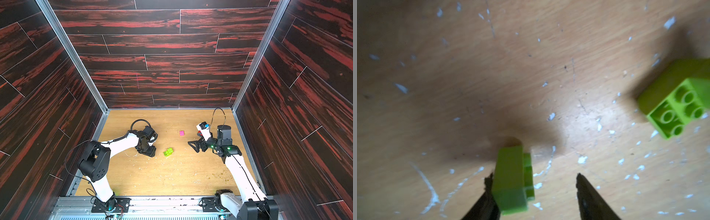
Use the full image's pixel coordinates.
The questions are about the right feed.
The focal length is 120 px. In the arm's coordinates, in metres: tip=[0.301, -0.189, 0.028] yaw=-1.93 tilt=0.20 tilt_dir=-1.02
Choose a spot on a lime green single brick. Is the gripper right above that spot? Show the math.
Lime green single brick: at (509, 181)
Spot straight below the gripper: (535, 163)
Gap right in the picture: about -0.019 m
Gap up in the picture: about 0.016 m (measured in the arm's xy plane; from this camera angle, the point appears below the landing spot)
Picture right, in the arm's axes = (cos(yaw), sin(yaw)) = (cos(-1.93), sin(-1.93)) = (-0.352, -0.936)
Picture up, in the arm's axes = (-sin(yaw), cos(yaw)) = (0.936, -0.352)
Move = gap right * picture right + gap up * picture up = -0.019 * (-0.352, -0.936) + 0.016 * (0.936, -0.352) = (0.022, 0.012) m
Goal = tip + move = (0.301, -0.189) + (0.022, 0.012) = (0.323, -0.177) m
Distance to move = sqrt(0.022^2 + 0.012^2) = 0.025 m
Lined up (within 0.02 m)? 0.025 >= 0.02, so no
